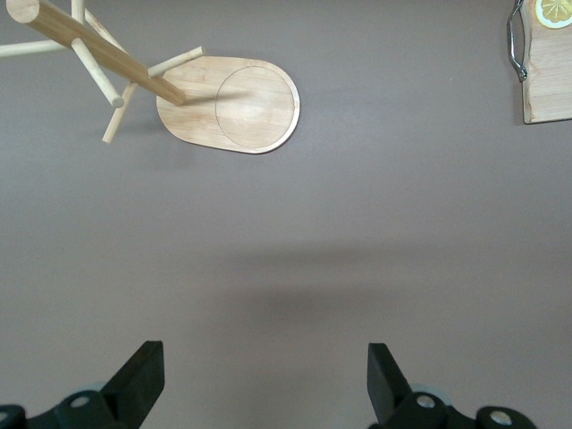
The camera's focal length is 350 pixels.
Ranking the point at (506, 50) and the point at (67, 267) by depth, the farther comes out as the point at (67, 267).
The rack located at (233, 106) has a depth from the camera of 51.7cm.
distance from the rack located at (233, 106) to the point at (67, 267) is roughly 38.6cm
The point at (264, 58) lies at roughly 51.5cm from the camera.
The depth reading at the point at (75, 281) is 57.8cm.
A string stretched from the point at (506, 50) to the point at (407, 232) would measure 29.5cm.
